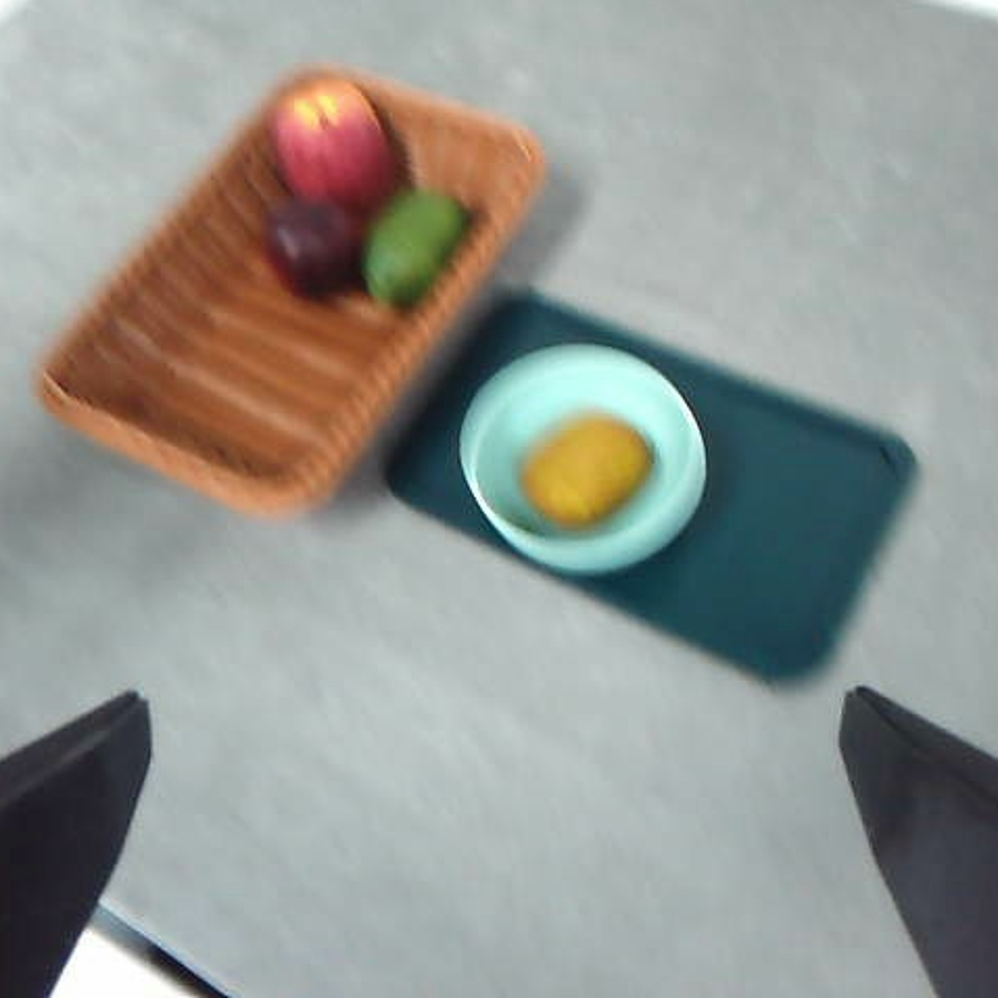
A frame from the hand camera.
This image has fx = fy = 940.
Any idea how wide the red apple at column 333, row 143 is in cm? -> 6.6
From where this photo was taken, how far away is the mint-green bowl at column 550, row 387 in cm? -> 51.0
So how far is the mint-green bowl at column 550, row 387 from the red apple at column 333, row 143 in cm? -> 20.2
